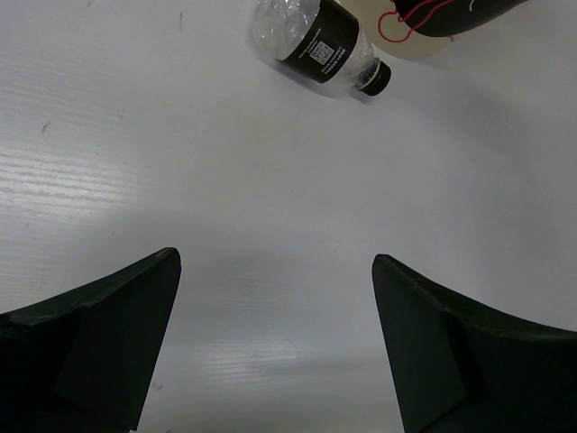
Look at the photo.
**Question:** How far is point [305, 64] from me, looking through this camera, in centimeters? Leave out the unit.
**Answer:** 29.9

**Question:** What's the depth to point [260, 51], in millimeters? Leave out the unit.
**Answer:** 318

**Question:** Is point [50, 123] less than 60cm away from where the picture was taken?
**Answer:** yes

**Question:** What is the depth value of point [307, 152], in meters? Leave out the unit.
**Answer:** 0.340

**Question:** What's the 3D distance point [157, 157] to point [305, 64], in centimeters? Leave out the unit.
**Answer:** 14.5

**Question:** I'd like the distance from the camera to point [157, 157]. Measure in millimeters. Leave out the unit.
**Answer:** 279

